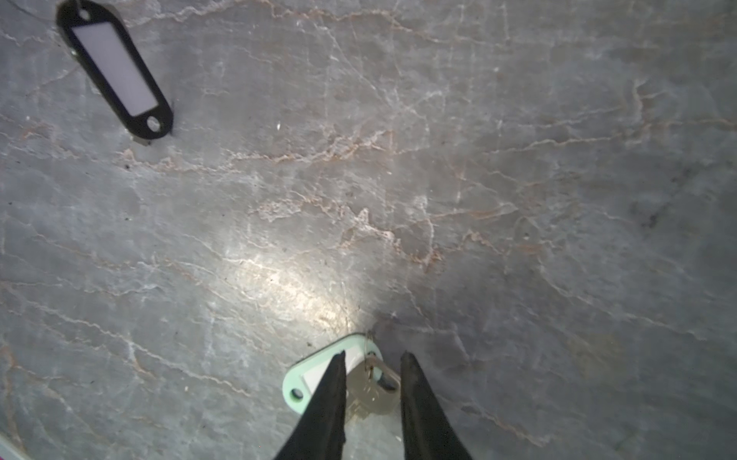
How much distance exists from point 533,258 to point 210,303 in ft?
0.477

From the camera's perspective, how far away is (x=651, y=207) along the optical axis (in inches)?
3.74

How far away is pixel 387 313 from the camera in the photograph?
0.365 feet

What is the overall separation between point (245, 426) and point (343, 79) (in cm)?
15.8

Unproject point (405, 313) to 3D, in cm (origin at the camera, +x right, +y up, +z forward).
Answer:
(1.4, -3.7, 11.0)

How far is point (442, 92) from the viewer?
0.106 m

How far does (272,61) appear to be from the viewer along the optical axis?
11.8 centimetres

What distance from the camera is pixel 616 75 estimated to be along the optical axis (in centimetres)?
9.6

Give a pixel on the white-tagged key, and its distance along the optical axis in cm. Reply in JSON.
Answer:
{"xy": [370, 396], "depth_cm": 10.3}

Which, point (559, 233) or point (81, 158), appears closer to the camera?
point (559, 233)

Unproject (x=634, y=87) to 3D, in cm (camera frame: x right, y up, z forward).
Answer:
(9.7, 4.6, 9.5)

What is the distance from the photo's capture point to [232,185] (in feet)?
0.401

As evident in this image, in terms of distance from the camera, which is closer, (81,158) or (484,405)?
(484,405)

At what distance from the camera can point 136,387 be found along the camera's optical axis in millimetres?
133

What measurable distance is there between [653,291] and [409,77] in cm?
12.0

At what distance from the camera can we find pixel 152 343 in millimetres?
131

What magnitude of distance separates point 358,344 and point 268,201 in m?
0.072
